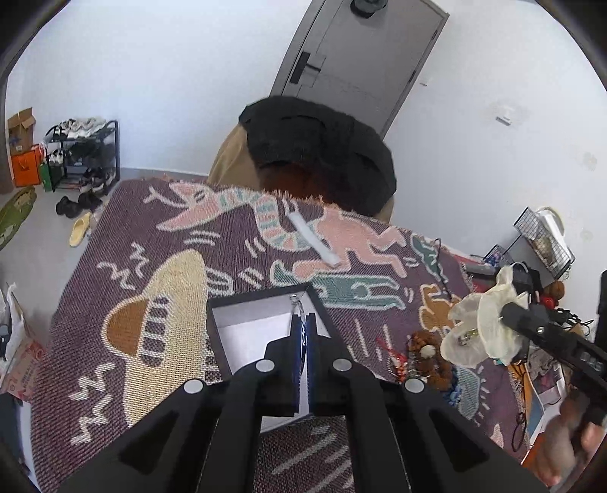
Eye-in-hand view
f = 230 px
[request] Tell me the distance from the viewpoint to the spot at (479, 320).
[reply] about 130 mm
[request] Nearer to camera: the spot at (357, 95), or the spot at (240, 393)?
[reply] the spot at (240, 393)
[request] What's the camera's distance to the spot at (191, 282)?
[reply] about 248 mm
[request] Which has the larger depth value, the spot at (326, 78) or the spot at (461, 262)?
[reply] the spot at (326, 78)
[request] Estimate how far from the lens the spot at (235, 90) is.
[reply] about 1136 mm
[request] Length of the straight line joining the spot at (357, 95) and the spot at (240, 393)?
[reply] about 1725 mm
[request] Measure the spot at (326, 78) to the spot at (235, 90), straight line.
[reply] about 588 mm
